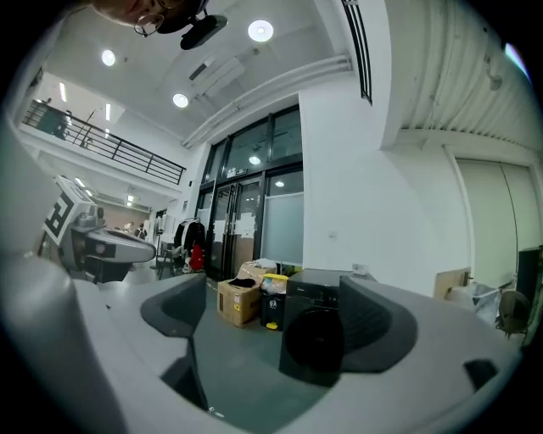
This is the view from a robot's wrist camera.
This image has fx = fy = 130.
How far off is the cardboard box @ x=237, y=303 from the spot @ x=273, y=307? approx. 0.41m
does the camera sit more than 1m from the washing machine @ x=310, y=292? no
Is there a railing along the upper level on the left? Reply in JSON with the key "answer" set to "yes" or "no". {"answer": "yes"}
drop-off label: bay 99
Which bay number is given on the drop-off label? The drop-off label gives bay 99.
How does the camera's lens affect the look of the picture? The view is strongly curved like a fisheye image, with dark corners around the edge.
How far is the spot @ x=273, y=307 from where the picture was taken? approx. 1.28m
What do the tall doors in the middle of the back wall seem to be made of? They seem to be made of glass set in dark frames.
